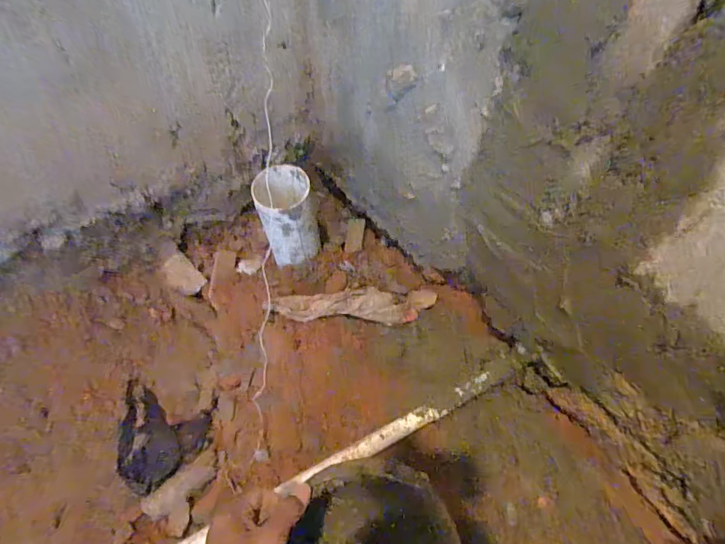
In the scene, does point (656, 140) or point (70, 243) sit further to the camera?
point (70, 243)

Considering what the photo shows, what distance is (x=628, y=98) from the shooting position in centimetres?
37.4

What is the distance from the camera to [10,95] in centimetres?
52.9

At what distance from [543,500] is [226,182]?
0.717 m

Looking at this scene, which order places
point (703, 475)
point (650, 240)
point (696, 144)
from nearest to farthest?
point (696, 144), point (650, 240), point (703, 475)

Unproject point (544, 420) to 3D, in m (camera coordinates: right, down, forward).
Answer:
(0.272, 0.223, 0.674)

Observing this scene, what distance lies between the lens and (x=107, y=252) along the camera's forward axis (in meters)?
0.776

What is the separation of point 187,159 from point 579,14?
0.601m

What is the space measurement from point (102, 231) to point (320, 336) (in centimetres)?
38.9

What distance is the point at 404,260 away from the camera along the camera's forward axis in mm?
836

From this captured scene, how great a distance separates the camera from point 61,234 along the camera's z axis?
70.0cm

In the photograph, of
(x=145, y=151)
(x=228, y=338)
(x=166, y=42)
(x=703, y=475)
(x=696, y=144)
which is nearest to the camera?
(x=696, y=144)

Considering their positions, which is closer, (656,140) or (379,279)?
(656,140)

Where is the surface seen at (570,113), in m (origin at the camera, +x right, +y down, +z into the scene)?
(0.194, -0.148, 0.420)

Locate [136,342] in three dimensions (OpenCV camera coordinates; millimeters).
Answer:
(-394, 122, 792)

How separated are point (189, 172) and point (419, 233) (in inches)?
15.82

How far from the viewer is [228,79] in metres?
0.697

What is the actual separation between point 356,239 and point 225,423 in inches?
15.56

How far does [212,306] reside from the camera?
2.767 ft

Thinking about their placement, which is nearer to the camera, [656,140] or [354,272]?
[656,140]

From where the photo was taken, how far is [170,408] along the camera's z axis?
724mm

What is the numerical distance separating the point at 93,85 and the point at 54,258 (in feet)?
0.958

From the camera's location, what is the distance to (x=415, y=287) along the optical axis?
2.664ft
